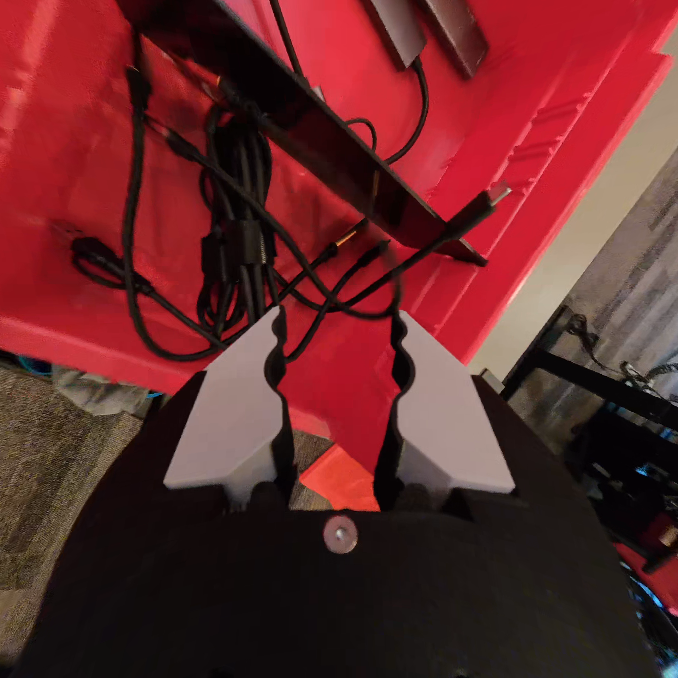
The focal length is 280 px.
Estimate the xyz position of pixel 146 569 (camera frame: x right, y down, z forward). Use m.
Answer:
(-0.031, 0.037, 0.045)

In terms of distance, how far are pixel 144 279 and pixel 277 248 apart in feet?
0.263

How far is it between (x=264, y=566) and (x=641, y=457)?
253.8cm

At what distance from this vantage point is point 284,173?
178 millimetres

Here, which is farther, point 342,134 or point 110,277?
point 110,277

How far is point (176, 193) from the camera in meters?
0.162

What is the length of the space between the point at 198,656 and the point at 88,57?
19.3cm

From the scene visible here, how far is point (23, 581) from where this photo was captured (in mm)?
954

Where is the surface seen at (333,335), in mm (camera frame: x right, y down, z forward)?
(-4, -3, 230)

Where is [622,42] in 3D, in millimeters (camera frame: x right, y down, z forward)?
(141, -148, 142)

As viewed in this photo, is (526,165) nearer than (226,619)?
No

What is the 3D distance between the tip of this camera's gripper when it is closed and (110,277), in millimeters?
133

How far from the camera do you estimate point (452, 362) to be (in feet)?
0.317

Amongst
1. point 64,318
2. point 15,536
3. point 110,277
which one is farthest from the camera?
point 15,536

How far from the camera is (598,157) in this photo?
13.4 centimetres

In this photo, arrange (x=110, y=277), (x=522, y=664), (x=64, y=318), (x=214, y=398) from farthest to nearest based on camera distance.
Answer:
(x=110, y=277) → (x=64, y=318) → (x=214, y=398) → (x=522, y=664)

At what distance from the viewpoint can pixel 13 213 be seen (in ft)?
0.384

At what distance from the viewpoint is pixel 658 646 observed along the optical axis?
343.6 centimetres

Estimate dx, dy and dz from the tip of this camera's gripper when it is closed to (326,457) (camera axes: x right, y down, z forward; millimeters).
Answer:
(-53, 508, 1031)

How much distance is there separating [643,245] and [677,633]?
4313 millimetres

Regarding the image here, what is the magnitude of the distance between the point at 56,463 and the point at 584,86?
1320 millimetres

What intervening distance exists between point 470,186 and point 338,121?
12.1cm

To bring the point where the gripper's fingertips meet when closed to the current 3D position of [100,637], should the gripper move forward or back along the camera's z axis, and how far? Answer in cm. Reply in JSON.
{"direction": "back", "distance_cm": 11.4}

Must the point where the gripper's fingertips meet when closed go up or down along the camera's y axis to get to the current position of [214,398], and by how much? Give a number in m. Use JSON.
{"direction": "down", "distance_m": 0.032}

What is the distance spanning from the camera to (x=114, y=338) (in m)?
0.147

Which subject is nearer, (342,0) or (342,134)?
(342,134)

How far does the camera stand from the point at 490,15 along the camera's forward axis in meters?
0.172
